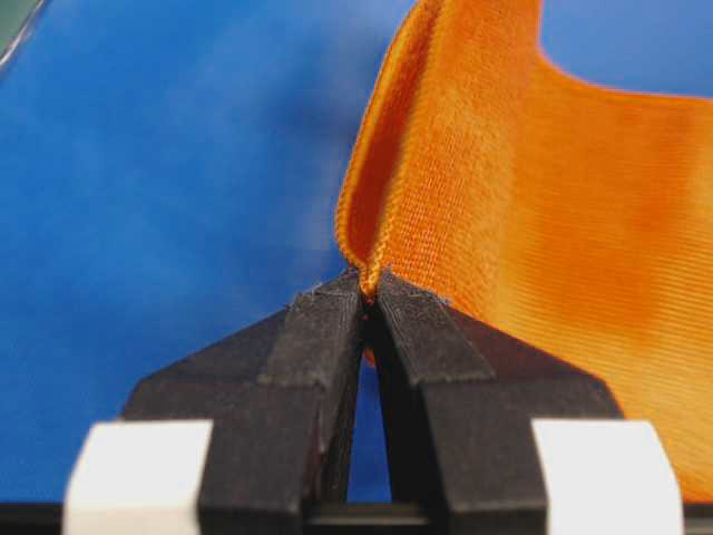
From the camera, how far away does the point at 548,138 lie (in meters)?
0.26

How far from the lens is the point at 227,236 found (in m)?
0.26

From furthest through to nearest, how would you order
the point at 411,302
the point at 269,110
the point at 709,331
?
1. the point at 269,110
2. the point at 709,331
3. the point at 411,302

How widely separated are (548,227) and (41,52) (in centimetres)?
22.6

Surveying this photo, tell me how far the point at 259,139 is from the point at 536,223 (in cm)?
11.1

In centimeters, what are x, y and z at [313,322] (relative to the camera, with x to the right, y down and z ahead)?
(-0.5, 0.9, 10.8)

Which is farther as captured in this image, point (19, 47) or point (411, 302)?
point (19, 47)

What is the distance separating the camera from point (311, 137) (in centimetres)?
27.5

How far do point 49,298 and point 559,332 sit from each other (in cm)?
17.7

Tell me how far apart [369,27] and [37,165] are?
0.480 feet

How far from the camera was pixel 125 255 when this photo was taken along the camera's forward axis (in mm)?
260

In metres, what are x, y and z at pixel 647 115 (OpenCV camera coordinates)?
(0.112, -0.054, 0.259)

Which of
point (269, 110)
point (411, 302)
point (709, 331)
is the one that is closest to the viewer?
point (411, 302)

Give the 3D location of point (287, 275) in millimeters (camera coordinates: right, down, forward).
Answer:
(-20, 5, 251)

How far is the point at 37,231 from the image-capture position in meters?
0.27

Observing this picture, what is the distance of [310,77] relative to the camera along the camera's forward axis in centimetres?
28.9

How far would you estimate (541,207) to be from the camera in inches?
9.61

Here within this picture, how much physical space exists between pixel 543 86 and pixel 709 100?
2.36 inches

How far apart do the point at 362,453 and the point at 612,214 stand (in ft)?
0.38

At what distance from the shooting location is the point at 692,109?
25.6cm

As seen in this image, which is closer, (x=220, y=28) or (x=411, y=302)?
(x=411, y=302)

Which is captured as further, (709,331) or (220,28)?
(220,28)

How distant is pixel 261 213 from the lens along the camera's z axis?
262 mm
